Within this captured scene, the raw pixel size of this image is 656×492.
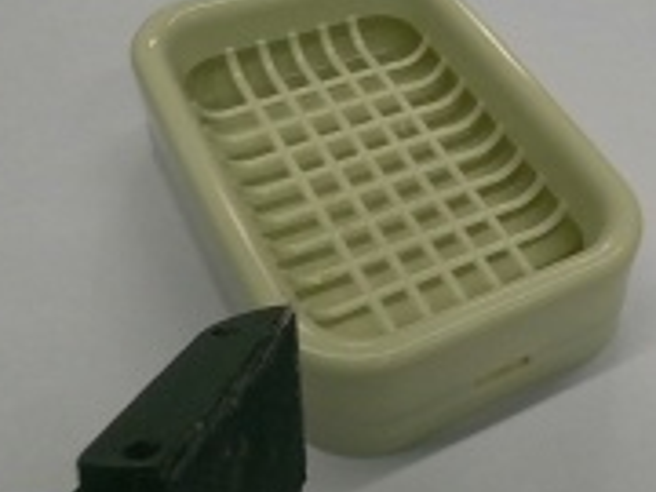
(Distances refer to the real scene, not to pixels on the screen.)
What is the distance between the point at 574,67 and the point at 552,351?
117mm

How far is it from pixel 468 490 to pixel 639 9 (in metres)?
0.187

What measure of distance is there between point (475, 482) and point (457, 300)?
39 millimetres

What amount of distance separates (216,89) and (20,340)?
0.262ft

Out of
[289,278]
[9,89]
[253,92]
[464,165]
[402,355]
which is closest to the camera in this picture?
[402,355]

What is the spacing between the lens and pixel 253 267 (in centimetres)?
16.0

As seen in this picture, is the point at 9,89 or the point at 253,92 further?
the point at 9,89

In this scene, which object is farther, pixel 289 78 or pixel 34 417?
pixel 289 78

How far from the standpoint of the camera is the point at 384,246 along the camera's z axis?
0.181 meters

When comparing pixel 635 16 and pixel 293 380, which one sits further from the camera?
pixel 635 16

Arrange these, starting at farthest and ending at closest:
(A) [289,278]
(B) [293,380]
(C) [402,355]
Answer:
(A) [289,278], (C) [402,355], (B) [293,380]

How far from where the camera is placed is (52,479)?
169mm

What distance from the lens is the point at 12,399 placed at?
0.182 metres

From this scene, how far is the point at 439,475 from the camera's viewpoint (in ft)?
0.531

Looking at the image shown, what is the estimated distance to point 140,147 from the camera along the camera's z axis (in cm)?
23.0

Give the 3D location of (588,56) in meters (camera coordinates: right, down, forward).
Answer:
(0.084, -0.061, 0.249)

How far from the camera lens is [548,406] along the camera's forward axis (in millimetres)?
170

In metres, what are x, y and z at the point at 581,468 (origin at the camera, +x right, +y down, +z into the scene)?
(0.054, 0.047, 0.160)

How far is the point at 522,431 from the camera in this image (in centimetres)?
16.7

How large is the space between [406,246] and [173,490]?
118mm

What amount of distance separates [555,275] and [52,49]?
6.87 inches

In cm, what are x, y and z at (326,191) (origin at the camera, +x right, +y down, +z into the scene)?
(0.1, -1.3, 19.9)

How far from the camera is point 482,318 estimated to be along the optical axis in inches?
5.87
